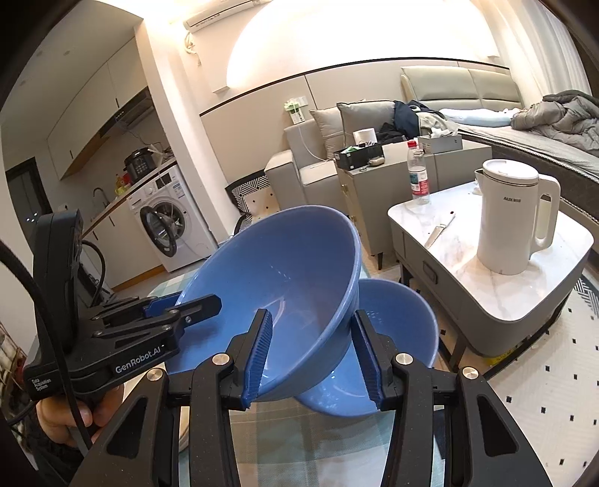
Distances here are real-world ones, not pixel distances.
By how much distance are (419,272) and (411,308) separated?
1.566ft

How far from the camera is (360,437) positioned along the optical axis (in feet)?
0.64

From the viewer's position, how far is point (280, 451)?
200mm

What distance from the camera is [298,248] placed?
0.20 meters

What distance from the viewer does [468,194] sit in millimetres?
703

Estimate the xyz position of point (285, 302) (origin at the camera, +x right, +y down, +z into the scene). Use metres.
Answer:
(-0.023, 0.040, 0.205)

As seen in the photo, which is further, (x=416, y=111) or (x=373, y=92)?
(x=373, y=92)

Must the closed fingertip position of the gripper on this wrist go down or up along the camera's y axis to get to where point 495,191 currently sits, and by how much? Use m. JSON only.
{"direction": "up", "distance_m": 0.165}

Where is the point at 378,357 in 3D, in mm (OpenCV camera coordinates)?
(25, 36, 76)

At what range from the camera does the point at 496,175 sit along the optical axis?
0.999 feet

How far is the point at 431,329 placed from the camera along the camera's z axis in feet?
0.64

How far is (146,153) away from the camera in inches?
56.83

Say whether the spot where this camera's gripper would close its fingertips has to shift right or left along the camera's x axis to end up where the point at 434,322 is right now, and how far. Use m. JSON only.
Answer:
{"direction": "right", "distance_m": 0.120}

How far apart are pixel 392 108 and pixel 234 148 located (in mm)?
1433

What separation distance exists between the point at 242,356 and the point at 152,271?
247.6cm

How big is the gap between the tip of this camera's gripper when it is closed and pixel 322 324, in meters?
0.05

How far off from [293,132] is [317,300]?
1925 mm

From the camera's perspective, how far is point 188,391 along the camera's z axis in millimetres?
61

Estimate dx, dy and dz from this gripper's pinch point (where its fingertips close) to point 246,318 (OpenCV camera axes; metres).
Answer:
(-0.060, 0.019, 0.072)

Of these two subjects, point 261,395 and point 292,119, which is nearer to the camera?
point 261,395

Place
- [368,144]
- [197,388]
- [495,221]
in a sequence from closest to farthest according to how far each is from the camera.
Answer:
[197,388] → [495,221] → [368,144]

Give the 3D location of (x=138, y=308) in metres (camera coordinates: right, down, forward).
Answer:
(-0.155, 0.045, 0.161)

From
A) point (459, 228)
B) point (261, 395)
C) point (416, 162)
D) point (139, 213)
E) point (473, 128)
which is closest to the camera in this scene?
point (261, 395)

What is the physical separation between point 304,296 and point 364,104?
63.60 inches

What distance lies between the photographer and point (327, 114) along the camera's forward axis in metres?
1.55

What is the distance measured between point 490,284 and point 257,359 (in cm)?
50.2

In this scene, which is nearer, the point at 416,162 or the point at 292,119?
the point at 416,162
